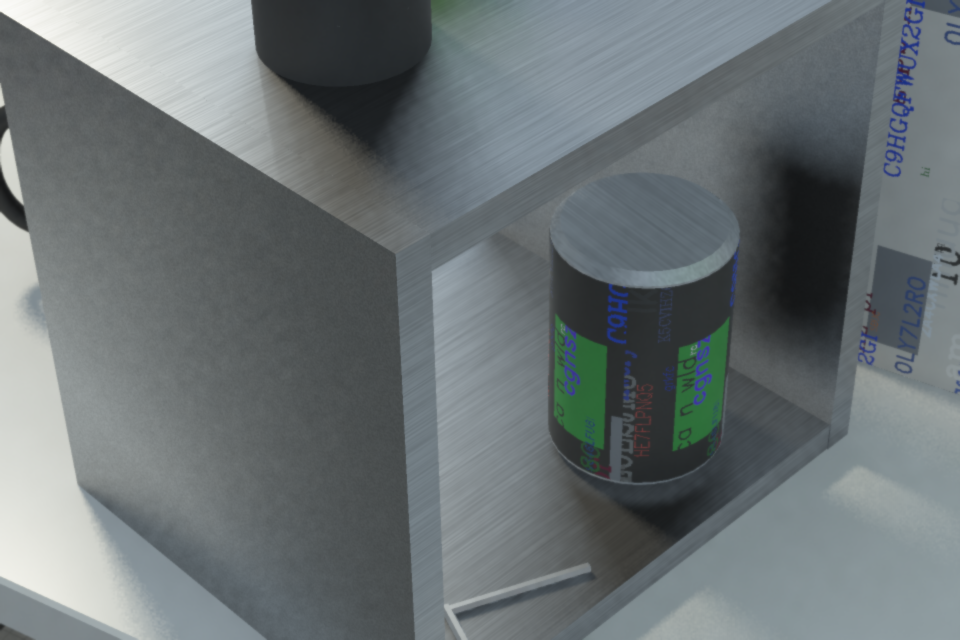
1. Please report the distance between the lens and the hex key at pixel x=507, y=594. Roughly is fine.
77 cm.
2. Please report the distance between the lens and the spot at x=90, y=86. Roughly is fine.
67 cm.
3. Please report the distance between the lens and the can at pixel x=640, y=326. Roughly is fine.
76 cm.
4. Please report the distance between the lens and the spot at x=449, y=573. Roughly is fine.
78 cm.
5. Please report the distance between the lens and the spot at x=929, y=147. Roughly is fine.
81 cm.
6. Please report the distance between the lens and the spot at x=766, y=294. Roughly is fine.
84 cm.
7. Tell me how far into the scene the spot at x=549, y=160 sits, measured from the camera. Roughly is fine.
62 cm.
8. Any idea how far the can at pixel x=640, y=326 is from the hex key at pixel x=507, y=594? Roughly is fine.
12 cm.
